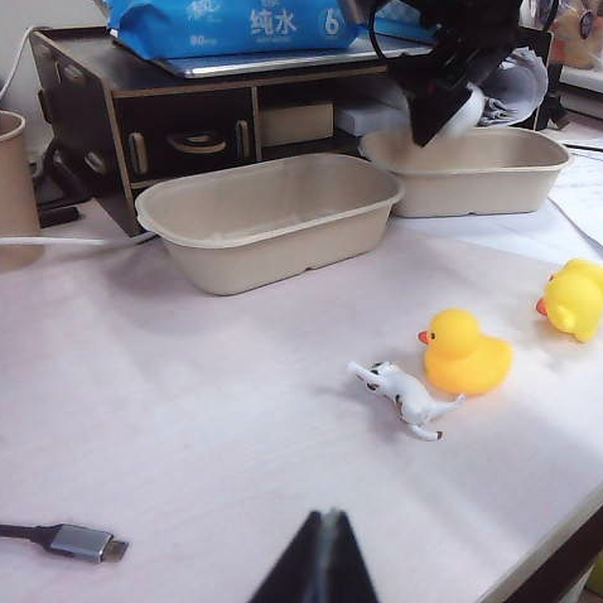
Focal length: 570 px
Hey, can you tell me if the figurine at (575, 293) is wider than 0.02 metres? Yes or no?
Yes.
Must the figurine go left or right to be in the horizontal centre of the picture?
Left.
